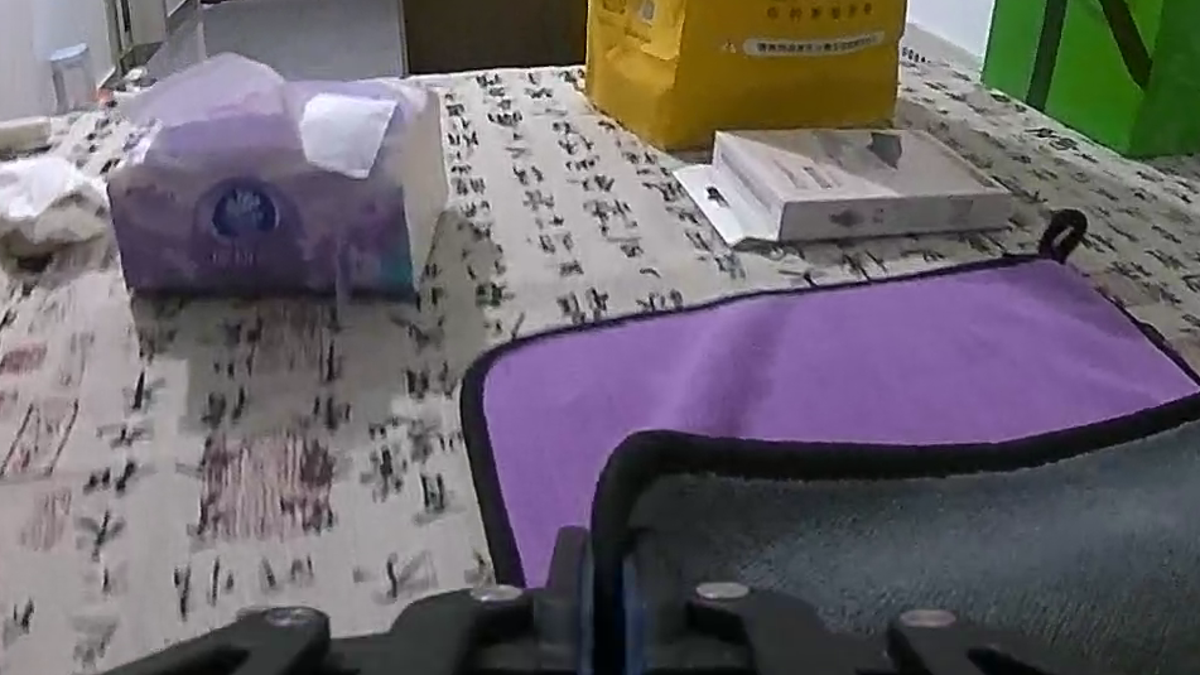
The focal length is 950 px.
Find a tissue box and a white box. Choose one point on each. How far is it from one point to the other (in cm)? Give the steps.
Tissue box: at (252, 181), depth ≈ 35.4 cm
White box: at (820, 181), depth ≈ 44.2 cm
Offset across the image ≈ 24.3 cm
Depth offset = 44.2 - 35.4 = 8.8 cm
Straight-line distance = √(offset across the image² + depth offset²) = √(24.3² + 8.8²) = 25.8 cm
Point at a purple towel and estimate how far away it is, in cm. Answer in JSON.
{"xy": [982, 351], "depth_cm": 34.9}
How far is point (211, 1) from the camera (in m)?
4.147
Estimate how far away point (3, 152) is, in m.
0.536
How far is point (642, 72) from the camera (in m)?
0.537
